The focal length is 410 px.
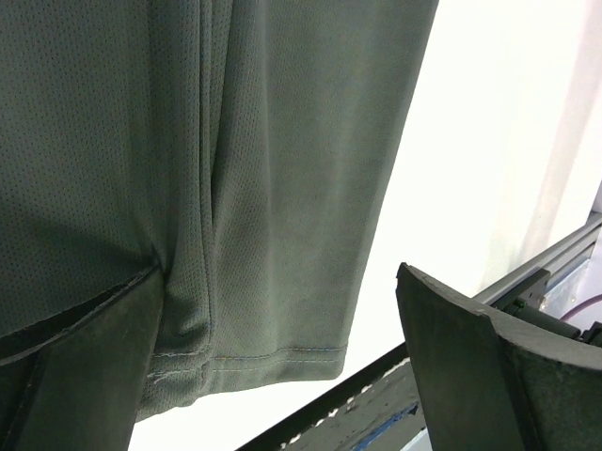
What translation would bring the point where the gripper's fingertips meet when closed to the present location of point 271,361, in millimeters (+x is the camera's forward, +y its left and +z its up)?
(52, 7, -49)

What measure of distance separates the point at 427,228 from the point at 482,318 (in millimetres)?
182

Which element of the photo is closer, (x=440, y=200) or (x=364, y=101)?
(x=364, y=101)

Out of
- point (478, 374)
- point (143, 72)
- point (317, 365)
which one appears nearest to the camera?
point (478, 374)

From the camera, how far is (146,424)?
17.0 centimetres

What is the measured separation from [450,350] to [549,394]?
38mm

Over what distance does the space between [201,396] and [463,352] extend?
13.0 centimetres

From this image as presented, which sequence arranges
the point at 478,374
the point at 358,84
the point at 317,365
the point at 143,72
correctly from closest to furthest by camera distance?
the point at 478,374 < the point at 143,72 < the point at 358,84 < the point at 317,365

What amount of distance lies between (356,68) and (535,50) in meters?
0.186

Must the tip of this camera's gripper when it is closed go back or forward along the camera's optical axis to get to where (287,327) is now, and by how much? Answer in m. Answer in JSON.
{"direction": "forward", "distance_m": 0.053}

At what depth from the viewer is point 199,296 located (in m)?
0.151

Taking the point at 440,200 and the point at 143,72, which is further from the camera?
the point at 440,200

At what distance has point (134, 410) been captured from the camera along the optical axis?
0.389 feet

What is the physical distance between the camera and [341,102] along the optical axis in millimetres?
174

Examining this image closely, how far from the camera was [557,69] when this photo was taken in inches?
12.62

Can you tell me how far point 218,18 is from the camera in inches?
4.82

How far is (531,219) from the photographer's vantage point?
0.400 metres

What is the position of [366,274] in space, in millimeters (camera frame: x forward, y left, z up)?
(243, -38, -29)

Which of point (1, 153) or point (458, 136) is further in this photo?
point (458, 136)

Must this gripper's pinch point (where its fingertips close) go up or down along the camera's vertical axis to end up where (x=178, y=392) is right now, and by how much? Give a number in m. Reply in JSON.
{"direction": "down", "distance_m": 0.051}

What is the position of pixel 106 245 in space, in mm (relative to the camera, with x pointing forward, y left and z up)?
(130, 63, -7)

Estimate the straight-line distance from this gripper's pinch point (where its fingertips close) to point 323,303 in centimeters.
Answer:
6.7

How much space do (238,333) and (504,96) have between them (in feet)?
0.775

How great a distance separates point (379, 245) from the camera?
0.793 feet

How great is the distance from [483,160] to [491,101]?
41 millimetres

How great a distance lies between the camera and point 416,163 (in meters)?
0.237

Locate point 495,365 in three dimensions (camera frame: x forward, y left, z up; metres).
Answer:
(0.082, -0.039, -0.028)
